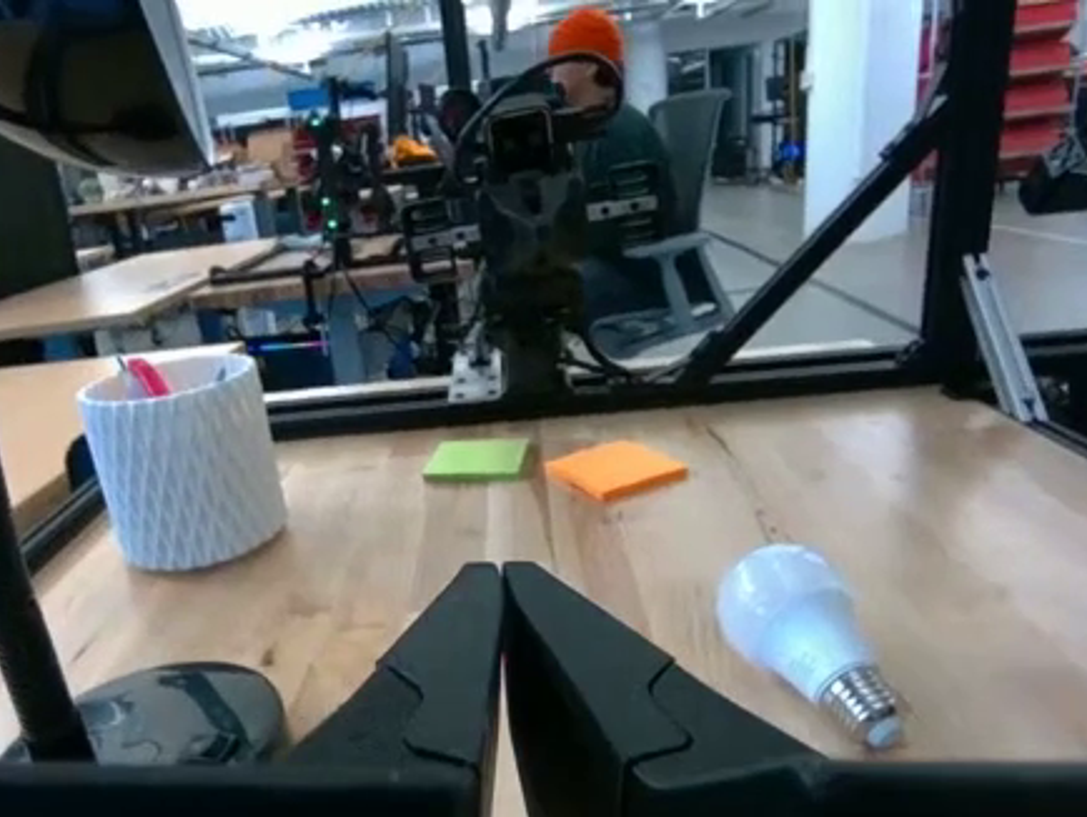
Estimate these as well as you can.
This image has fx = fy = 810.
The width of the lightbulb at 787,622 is 43 mm.
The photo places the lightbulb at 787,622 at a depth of 343 mm.
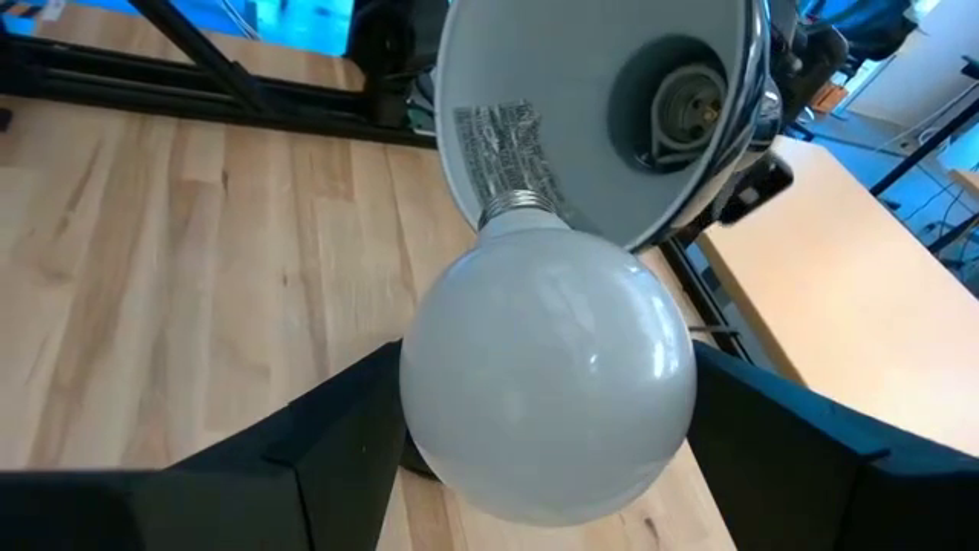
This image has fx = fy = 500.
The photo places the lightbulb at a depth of 81 mm.
